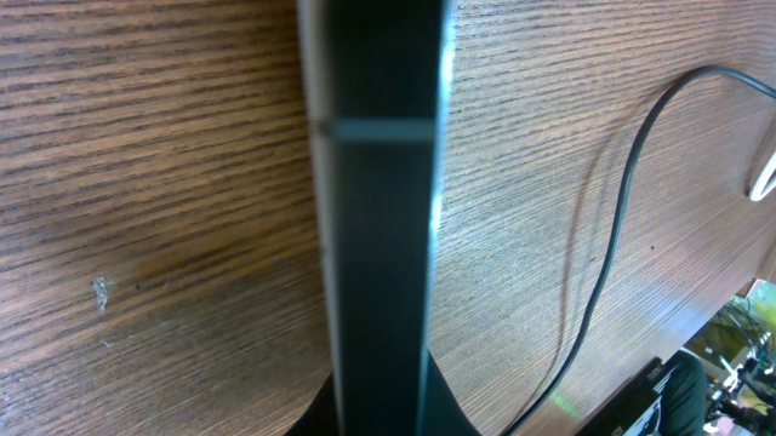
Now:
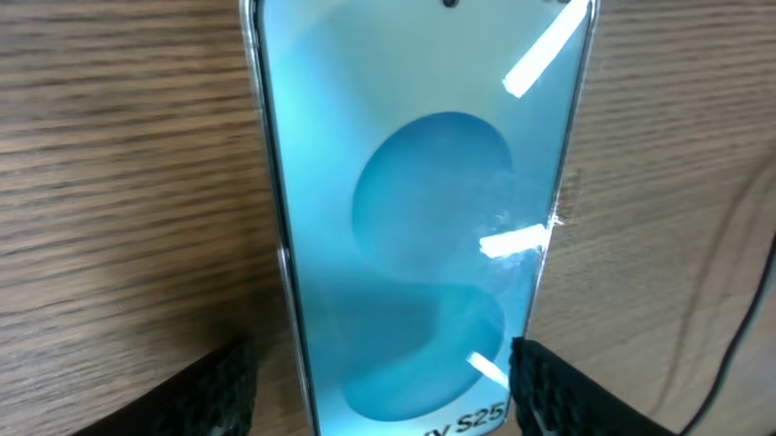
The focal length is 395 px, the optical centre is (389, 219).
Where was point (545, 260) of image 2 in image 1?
hidden
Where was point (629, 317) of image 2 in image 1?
[508, 294]
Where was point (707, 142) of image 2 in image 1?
[551, 130]
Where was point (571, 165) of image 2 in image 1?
hidden
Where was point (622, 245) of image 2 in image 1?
[488, 232]
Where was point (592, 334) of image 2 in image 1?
[474, 316]
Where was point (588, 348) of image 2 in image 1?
[473, 328]
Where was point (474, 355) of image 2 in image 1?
hidden
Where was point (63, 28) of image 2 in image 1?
out of view
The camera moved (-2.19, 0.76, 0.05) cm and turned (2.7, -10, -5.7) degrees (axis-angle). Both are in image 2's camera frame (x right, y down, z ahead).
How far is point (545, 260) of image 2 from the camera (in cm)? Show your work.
Match in image 1: hidden, so can't triangulate
Depth ~ 12.7 cm
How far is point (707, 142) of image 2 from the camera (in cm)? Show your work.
Match in image 1: (551, 130)
Lens distortion: small
Without the rotation = (551, 130) rotated by (-2.7, 10, 5.7) degrees = (645, 163)
Shift in x = 645 - 707 = -62 px
Pixels from centre = 645 - 389 = 256 px
Depth = (focal length * move right - pixels from centre * move ahead) / shift = (395 * (-2.19) - 256 * 0.05) / (-62) = (-865.05 - 12.8) / (-62) = -877.85 / (-62) = 14.2 cm
